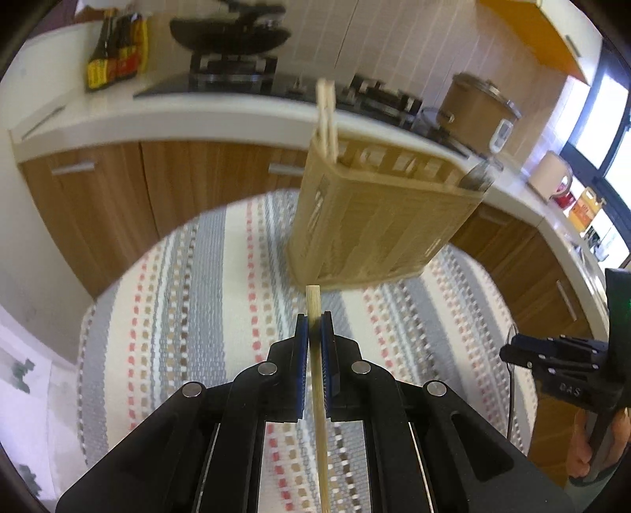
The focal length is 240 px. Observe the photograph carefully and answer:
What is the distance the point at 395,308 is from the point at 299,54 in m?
0.860

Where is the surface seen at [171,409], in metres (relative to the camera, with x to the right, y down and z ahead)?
(-0.043, 0.045, 0.054)

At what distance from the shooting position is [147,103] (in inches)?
10.13

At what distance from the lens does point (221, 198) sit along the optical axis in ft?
1.342

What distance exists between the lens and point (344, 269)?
24.2cm

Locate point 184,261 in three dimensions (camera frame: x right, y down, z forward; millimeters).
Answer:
(-145, 0, 243)

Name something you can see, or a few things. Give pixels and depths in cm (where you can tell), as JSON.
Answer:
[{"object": "wok", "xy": [233, 35]}, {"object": "wooden chopstick", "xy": [318, 394]}, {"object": "striped woven cloth", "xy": [196, 315], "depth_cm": 21.2}, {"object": "beige slotted utensil basket", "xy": [378, 225], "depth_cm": 19.5}, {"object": "cooker", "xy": [477, 106], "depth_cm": 51.0}]

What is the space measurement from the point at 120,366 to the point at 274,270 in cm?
19.7

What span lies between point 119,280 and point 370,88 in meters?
0.687

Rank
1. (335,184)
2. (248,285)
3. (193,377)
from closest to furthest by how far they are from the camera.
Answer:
(335,184)
(193,377)
(248,285)

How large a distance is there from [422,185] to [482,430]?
0.541 ft

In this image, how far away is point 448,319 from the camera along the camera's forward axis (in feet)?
0.916

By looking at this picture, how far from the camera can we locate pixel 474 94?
494 mm

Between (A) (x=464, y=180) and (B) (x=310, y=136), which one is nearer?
(A) (x=464, y=180)

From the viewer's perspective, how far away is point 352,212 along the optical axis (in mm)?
176

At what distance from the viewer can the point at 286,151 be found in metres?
0.349

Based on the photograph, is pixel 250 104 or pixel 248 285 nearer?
pixel 248 285

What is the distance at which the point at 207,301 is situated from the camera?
22.4 cm
